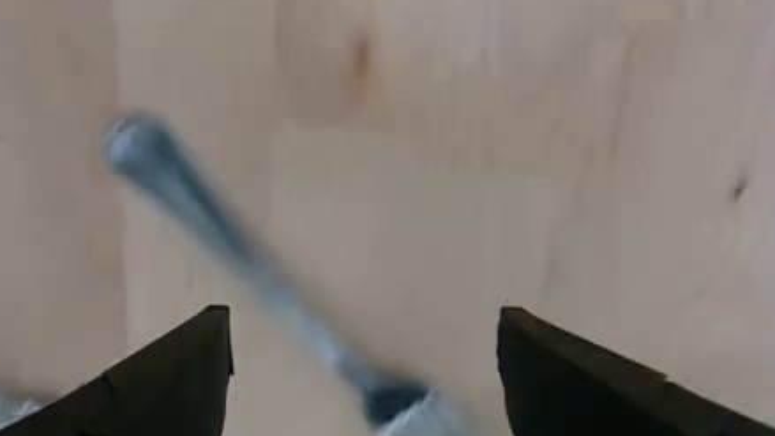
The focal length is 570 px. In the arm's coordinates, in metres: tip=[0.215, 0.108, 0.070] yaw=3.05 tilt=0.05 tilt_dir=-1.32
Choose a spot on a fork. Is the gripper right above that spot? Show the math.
Fork: at (274, 290)
Spot straight below the gripper: (353, 216)
Offset right in the image ≈ -0.025 m
Offset up in the image ≈ -0.024 m
Image right, in the arm's axes = (cos(yaw), sin(yaw)) = (cos(3.05), sin(3.05)) = (-0.996, 0.091)
Image up, in the arm's axes = (-sin(yaw), cos(yaw)) = (-0.091, -0.996)
Move = offset right · image right + offset up · image up = -0.025 · (-0.996, 0.091) + (-0.024) · (-0.091, -0.996) = (0.027, 0.022) m
New position = tip + move = (0.215, 0.108) + (0.027, 0.022) = (0.242, 0.130) m
Length of the move = √(0.027² + 0.022²) = 0.035 m
Lined up (within 0.02 m)? 0.035 ≥ 0.02, so no
